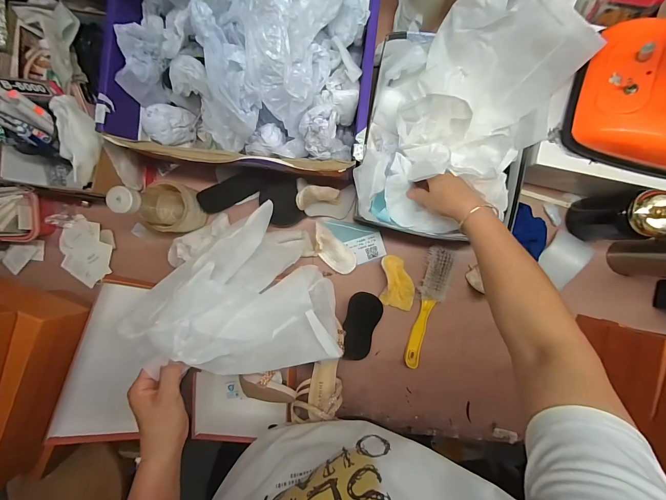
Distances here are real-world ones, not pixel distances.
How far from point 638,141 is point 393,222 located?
1.106 ft

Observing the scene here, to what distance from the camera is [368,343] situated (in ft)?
1.861

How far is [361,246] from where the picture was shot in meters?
0.587

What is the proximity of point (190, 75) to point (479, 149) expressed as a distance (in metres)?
0.447

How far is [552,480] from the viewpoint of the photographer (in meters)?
0.225

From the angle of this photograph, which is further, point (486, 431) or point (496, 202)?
point (486, 431)

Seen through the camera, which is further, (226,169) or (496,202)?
(226,169)

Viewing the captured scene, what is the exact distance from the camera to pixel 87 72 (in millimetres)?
535

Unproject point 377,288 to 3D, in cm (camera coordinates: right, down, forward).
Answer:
(8.8, 7.7, 60.6)

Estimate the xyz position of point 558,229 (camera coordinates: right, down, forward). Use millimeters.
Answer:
(423, -39, 576)

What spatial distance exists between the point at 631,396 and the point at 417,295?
327 millimetres

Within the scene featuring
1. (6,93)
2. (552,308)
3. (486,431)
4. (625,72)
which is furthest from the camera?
(486,431)

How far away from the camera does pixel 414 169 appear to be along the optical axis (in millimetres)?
527

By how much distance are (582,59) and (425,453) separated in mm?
541

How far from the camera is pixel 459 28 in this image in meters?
0.461

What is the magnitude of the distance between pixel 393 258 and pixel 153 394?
1.421 feet

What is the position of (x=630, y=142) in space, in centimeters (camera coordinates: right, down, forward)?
(40.0, -14.4, 41.1)

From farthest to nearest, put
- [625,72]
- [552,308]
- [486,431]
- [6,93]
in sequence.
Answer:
[486,431] → [6,93] → [625,72] → [552,308]

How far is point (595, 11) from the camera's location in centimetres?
48.9

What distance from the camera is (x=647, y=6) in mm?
461

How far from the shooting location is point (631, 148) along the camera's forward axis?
1.406ft

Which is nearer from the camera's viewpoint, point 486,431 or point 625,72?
point 625,72

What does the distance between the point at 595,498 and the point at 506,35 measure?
54.0 centimetres
